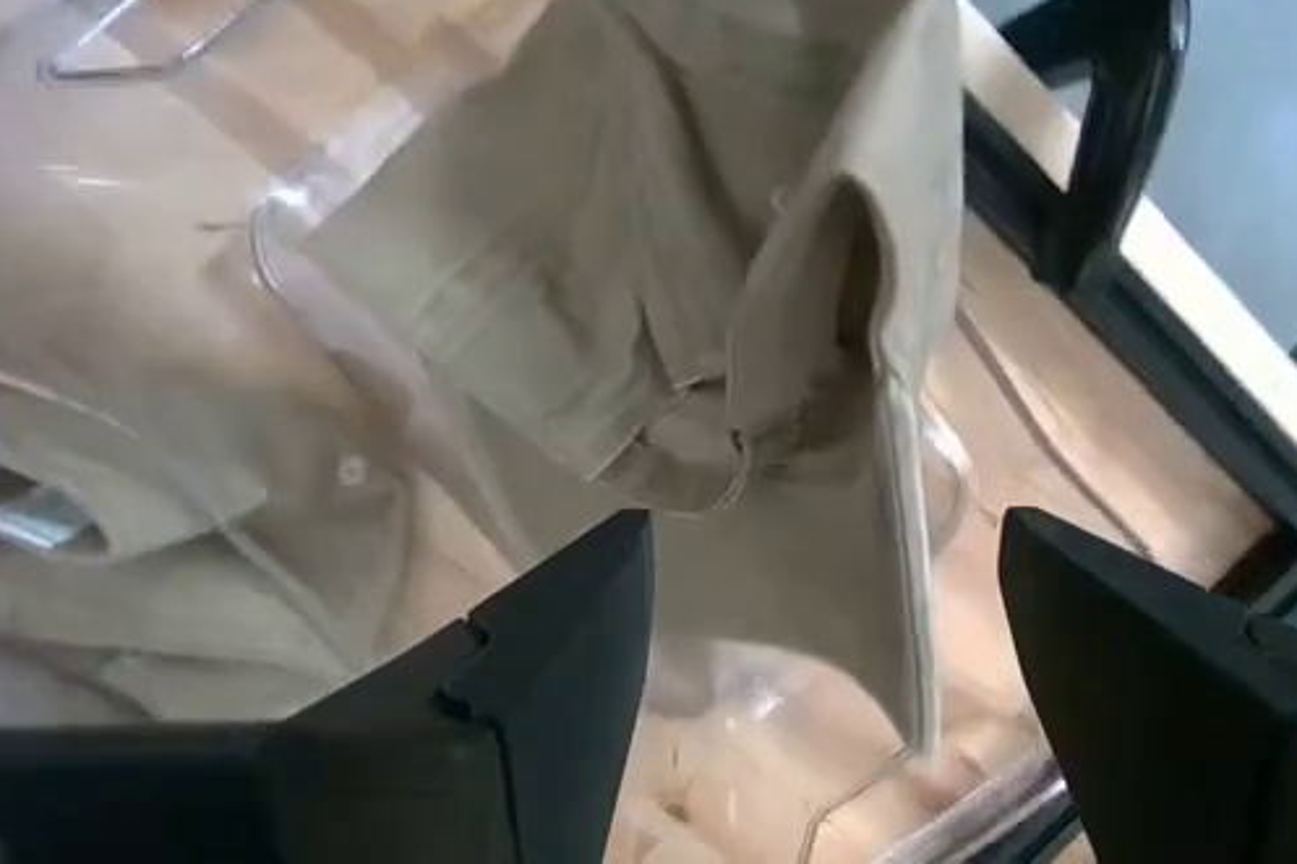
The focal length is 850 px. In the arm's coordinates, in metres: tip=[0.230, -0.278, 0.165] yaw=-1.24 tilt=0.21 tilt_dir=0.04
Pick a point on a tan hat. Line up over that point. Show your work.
Tan hat: at (651, 236)
Where the gripper would land: (776, 406)
Error right in the picture ≈ -0.033 m
Error up in the picture ≈ 0.043 m
Picture right, in the arm's axes = (cos(yaw), sin(yaw)) = (cos(-1.24), sin(-1.24)) = (0.325, -0.946)
Picture up, in the arm's axes = (-sin(yaw), cos(yaw)) = (0.946, 0.325)
Move = error right * picture right + error up * picture up = -0.033 * (0.325, -0.946) + 0.043 * (0.946, 0.325) = (0.030, 0.045) m
Goal = tip + move = (0.230, -0.278) + (0.030, 0.045) = (0.260, -0.233) m
Length of the move = sqrt(0.030^2 + 0.045^2) = 0.054 m
Lined up before the move (within 0.02 m)? 0.054 >= 0.02, so no
